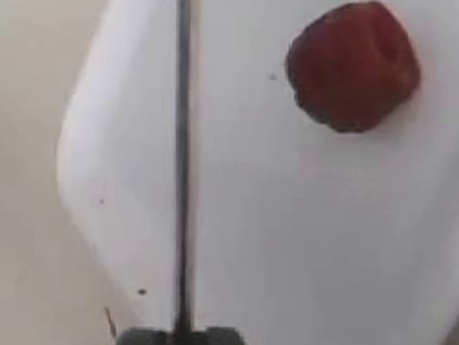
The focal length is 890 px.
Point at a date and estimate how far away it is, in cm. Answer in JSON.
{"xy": [354, 66], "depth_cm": 17.6}
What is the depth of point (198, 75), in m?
0.265
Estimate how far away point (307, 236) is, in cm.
20.5
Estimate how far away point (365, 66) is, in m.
0.176
